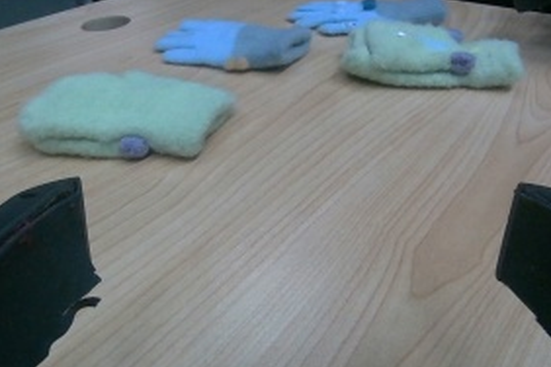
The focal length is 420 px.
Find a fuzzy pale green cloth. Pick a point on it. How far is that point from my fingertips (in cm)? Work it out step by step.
Where the fingertips would meet: pixel (292, 206), depth: about 11.2 cm
Fuzzy pale green cloth: pixel (100, 108), depth: about 23.6 cm
Ahead = object depth - fingertip depth = 23.6 - 11.2 = 12.4 cm
Right of the fingertips: about -9.5 cm
Down from the fingertips: about -4.7 cm
Total distance = sqrt(ahead^2 + right^2 + down^2) = sqrt(12.4^2 + (-9.5)^2 + (-4.7)^2) = 16.3 cm
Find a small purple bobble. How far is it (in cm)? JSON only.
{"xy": [133, 147], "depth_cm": 22.3}
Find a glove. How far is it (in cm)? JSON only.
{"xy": [229, 45], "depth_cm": 32.7}
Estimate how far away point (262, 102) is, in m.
0.275
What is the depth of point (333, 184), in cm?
20.5
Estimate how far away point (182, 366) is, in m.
0.135
